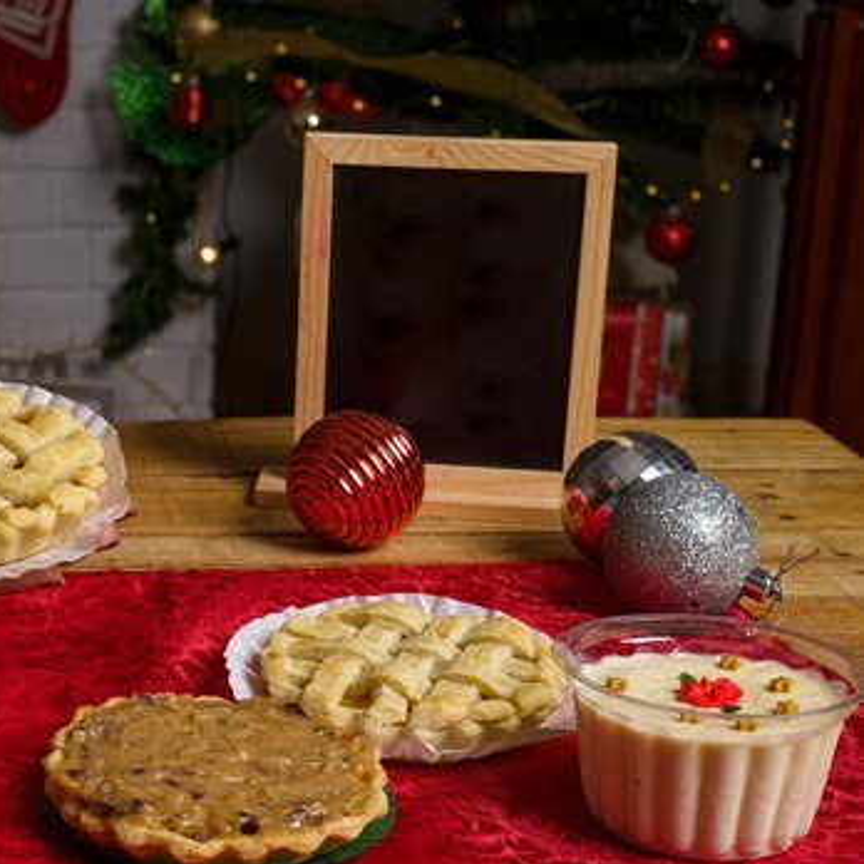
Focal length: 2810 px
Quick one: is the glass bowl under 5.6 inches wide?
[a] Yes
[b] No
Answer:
a
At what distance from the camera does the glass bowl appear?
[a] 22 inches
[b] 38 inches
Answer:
b
